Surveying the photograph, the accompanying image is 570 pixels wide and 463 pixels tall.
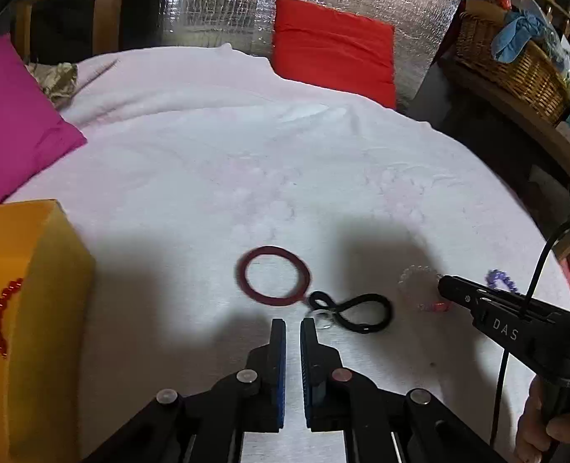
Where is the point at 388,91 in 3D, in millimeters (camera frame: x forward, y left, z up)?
(675, -320, 452)

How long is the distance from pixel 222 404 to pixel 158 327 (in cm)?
9.3

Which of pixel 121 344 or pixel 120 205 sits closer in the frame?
pixel 121 344

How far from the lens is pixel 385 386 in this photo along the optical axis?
13.5 cm

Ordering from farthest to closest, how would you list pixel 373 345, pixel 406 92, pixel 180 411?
pixel 406 92 > pixel 373 345 > pixel 180 411

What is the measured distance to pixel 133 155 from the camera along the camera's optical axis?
249 mm

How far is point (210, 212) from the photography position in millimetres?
204

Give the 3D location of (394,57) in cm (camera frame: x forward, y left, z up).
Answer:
(73.5, -40.1, 66.9)

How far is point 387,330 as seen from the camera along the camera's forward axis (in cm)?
16.4

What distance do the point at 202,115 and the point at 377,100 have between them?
0.561 meters

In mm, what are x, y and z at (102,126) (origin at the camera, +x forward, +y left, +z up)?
(312, 292, 180)

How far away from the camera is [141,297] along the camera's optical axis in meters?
0.142

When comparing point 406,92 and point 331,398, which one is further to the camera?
point 406,92

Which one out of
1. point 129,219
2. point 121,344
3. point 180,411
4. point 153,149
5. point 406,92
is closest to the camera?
point 180,411

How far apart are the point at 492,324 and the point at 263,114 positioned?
38.9 cm

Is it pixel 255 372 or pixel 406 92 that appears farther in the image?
pixel 406 92

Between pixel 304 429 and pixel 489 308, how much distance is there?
12.3cm

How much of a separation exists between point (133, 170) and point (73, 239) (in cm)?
13.4

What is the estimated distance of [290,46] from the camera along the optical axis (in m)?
0.592

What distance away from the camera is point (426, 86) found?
0.827 m

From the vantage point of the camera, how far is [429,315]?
177 mm

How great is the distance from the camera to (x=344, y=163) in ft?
0.972

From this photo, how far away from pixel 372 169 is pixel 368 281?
16.8 cm
